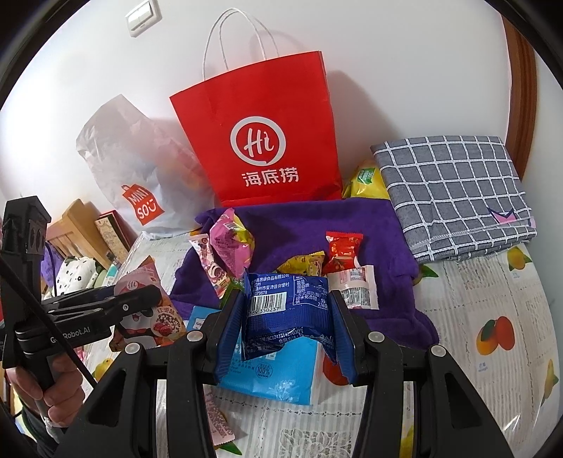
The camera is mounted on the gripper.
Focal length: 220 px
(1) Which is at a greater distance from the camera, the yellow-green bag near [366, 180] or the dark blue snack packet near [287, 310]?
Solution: The yellow-green bag
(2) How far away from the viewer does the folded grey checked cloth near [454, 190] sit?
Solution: 28.5 cm
